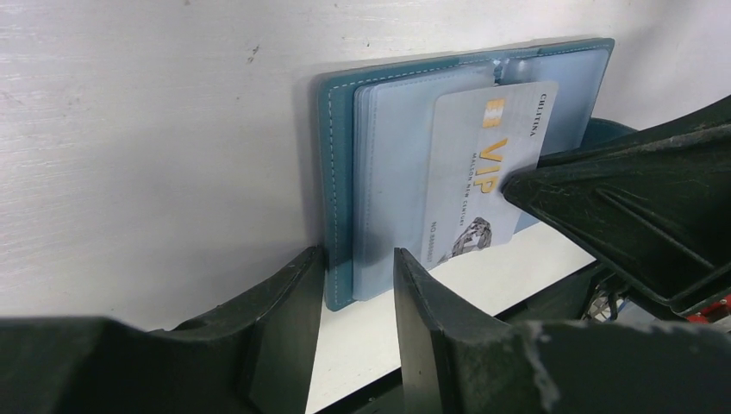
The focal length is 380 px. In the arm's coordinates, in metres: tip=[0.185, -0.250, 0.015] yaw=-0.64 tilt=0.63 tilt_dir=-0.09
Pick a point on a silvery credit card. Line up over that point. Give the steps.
Silvery credit card: pixel (490, 120)
Going straight down, the gripper lands at: (358, 252)
Offset right in the image ≈ 0.059 m
Offset up in the image ≈ 0.045 m
Image right, in the arm's axes = (cos(yaw), sin(yaw)) = (cos(-0.64), sin(-0.64)) = (0.802, -0.597)
Image up, in the arm's axes = (-sin(yaw), cos(yaw)) = (0.597, 0.802)
Move = offset right × image right + offset up × image up = 0.059 × (0.802, -0.597) + 0.045 × (0.597, 0.802) = (0.074, 0.001) m
New position = tip + move = (0.185, -0.250) + (0.074, 0.001) = (0.259, -0.249) m
Distance to move = √(0.074² + 0.001²) = 0.074 m
Lined up before the move (within 0.02 m)? 0.074 ≥ 0.02, so no
